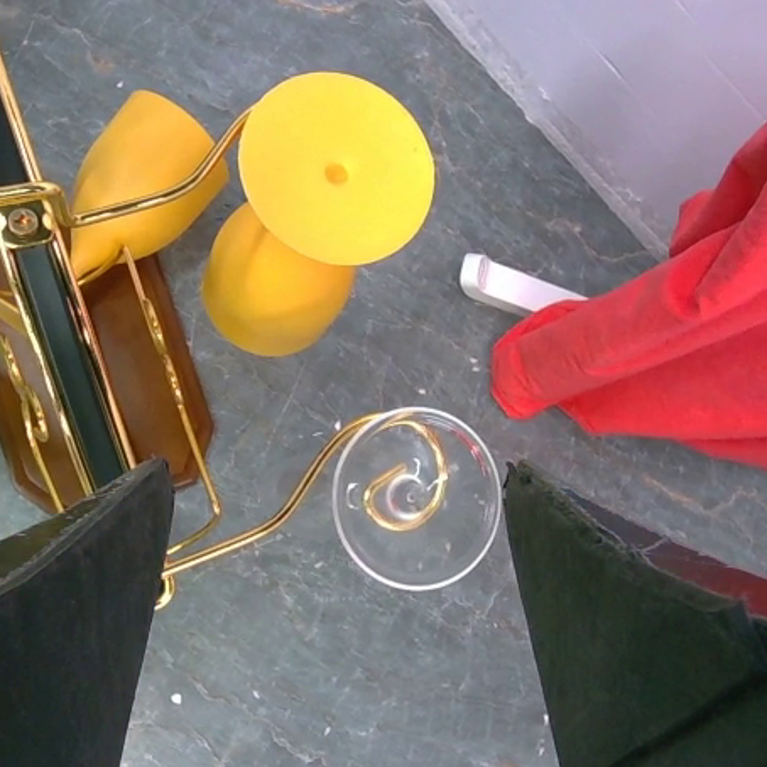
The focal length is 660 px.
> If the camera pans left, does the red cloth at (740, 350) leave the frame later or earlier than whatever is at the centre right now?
earlier
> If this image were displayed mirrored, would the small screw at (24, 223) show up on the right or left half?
right
